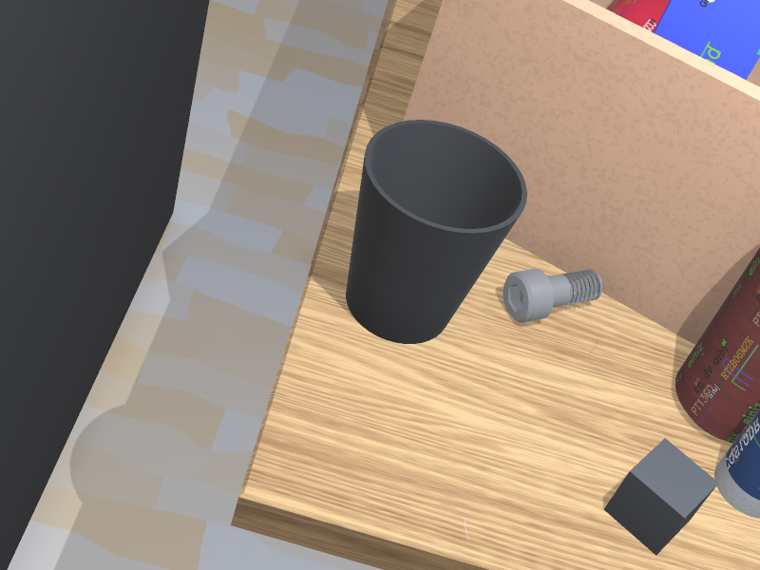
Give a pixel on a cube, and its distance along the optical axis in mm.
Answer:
(660, 496), 603 mm

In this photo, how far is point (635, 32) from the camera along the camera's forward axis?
0.655 m

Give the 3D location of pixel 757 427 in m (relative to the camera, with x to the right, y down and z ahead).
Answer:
(0.202, 0.076, 0.633)

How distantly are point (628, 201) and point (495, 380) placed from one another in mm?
137

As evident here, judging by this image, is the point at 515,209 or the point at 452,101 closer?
the point at 515,209

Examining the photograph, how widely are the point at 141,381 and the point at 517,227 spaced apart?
2.699 feet

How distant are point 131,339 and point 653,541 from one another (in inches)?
39.72

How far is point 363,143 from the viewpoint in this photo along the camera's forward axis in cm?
80.4

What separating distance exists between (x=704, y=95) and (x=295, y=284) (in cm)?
105.3

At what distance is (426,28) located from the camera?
92.7 cm

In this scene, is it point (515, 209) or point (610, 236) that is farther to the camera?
point (610, 236)

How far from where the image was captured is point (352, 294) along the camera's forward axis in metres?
0.680

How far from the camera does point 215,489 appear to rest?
138.8 centimetres

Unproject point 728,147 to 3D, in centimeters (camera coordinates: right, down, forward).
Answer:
(19.5, -7.7, 66.1)

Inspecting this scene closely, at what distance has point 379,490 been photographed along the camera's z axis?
23.89 inches

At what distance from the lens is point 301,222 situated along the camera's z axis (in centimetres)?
174.8

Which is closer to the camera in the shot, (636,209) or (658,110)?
(658,110)

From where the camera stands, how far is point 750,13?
645 millimetres
